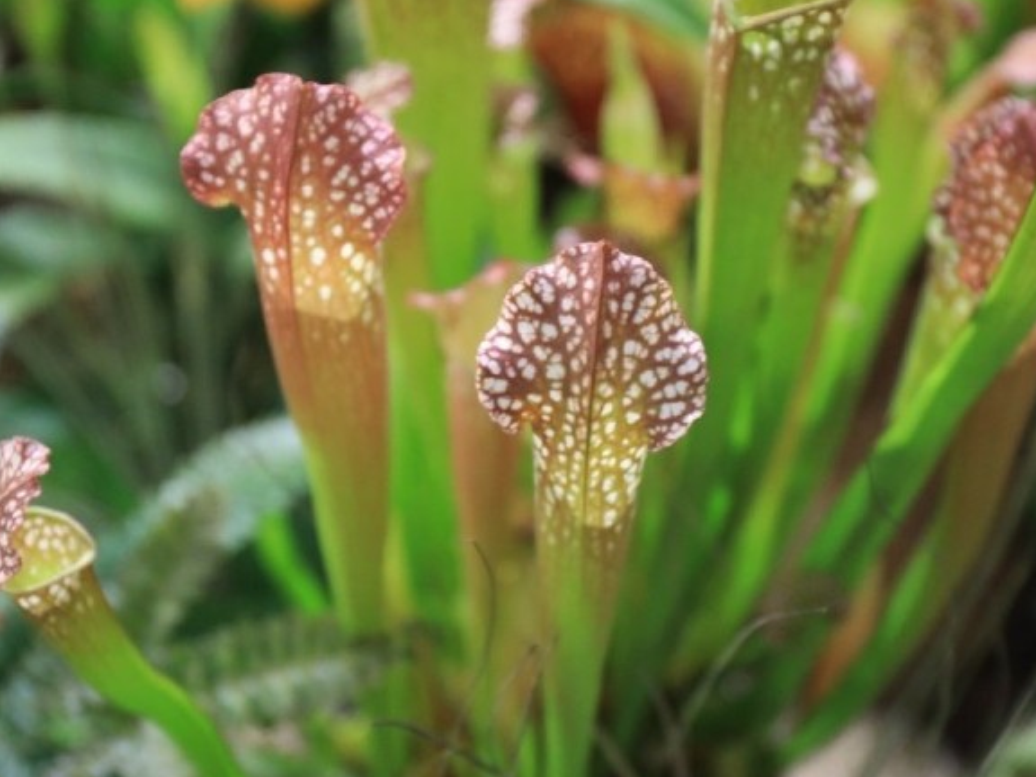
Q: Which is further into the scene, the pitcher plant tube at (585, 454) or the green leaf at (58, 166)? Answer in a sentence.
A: The green leaf is the more distant one.
